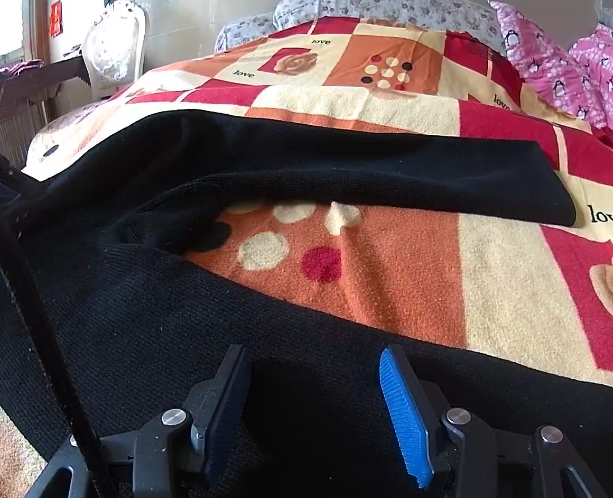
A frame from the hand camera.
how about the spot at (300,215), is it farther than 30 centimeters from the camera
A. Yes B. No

B. No

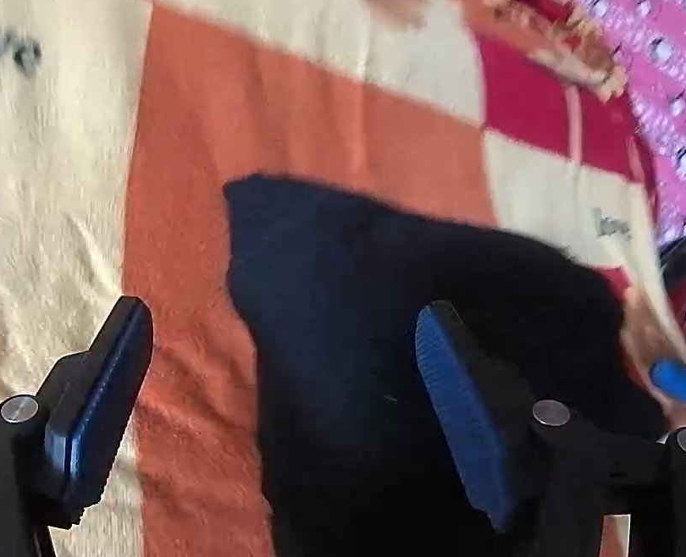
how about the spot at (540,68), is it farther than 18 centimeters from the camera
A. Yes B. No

A. Yes

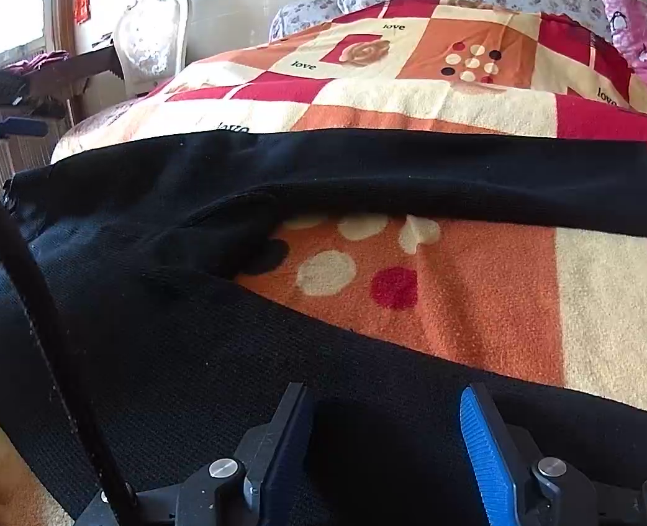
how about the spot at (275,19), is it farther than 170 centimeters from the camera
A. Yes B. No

B. No

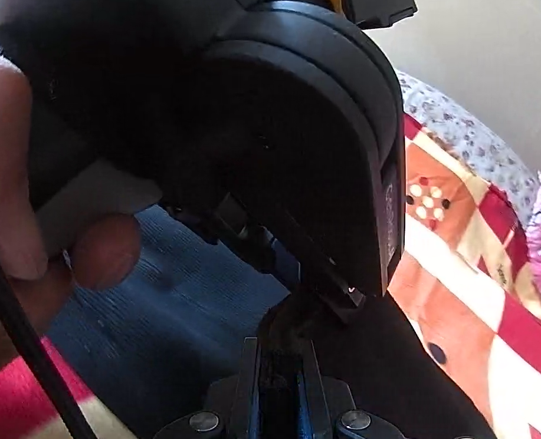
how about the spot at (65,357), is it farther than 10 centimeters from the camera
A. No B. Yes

B. Yes

